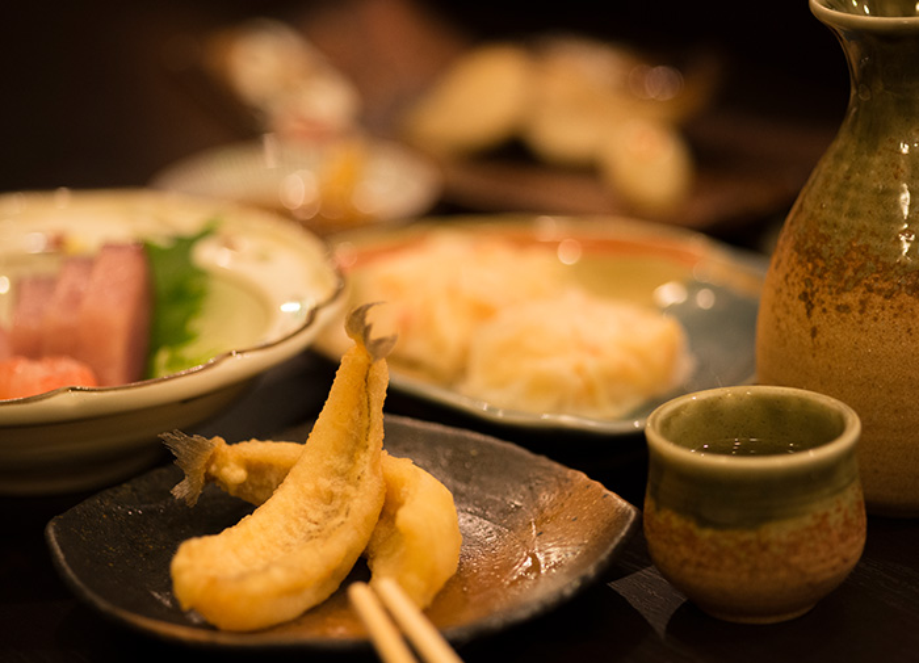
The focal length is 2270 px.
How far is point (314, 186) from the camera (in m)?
1.351
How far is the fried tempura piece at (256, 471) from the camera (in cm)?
62.9
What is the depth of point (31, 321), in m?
0.744
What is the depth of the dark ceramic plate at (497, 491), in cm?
63.7
